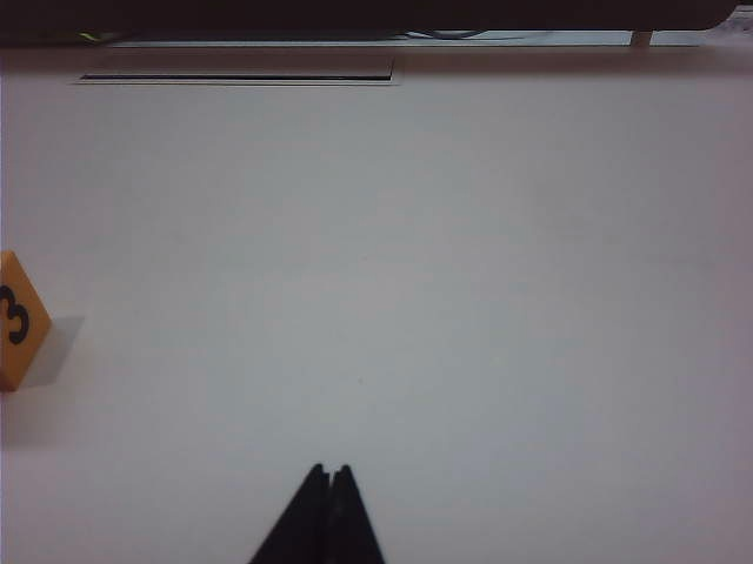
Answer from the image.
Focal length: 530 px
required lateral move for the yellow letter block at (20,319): Left
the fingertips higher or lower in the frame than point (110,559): Higher
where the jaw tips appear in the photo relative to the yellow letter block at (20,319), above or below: Below
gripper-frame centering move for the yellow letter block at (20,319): 6.8 in to the left and 2.9 in down
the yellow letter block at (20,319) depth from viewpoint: 10.4 in
